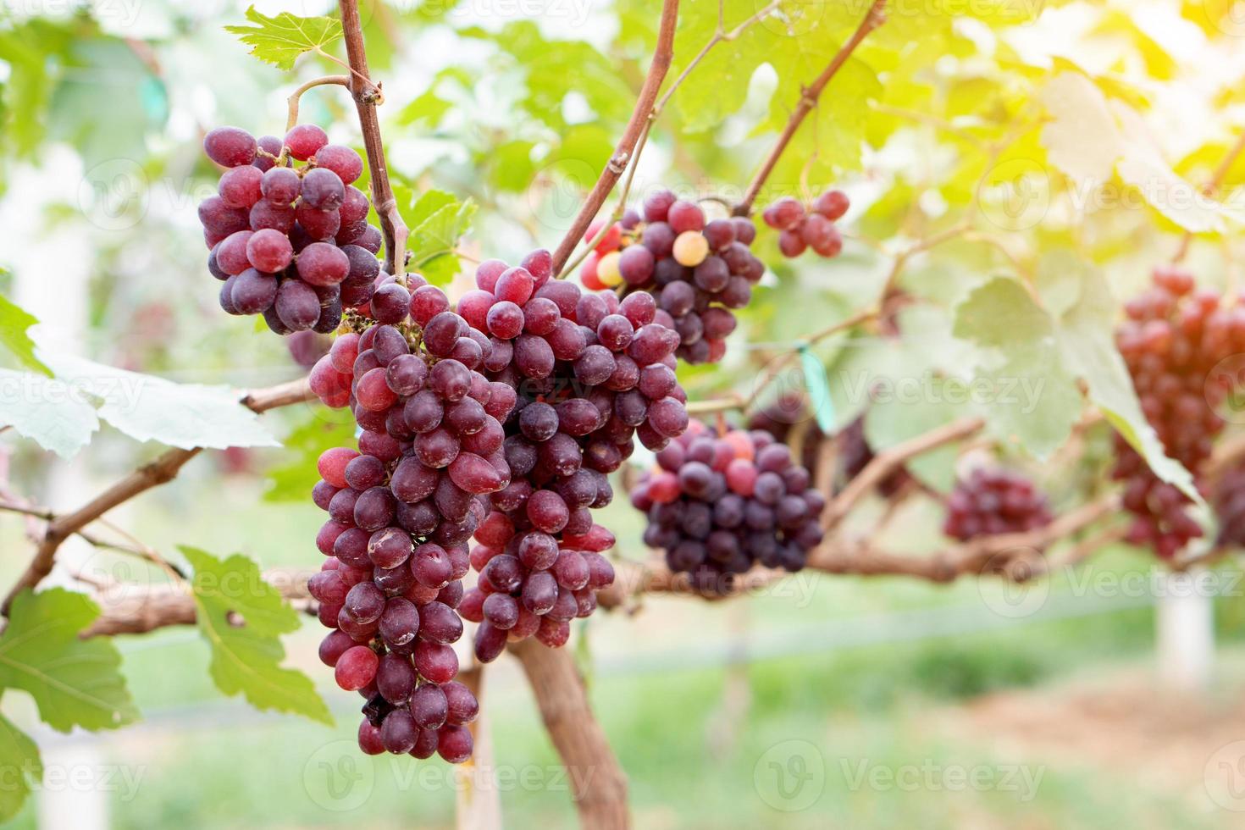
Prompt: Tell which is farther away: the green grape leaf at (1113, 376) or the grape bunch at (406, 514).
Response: The green grape leaf.

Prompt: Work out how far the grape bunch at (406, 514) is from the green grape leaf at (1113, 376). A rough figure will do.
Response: 47 centimeters.

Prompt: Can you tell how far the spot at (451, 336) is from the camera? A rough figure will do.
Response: 50 centimeters.

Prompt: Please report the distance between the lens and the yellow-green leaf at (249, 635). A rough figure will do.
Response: 69 centimeters.

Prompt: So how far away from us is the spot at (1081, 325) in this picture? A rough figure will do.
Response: 80 centimeters.

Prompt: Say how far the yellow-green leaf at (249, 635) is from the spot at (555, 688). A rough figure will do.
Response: 19 centimeters.

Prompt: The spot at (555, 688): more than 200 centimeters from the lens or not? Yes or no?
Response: No.

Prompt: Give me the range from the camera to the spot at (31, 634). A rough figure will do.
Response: 69 centimeters.

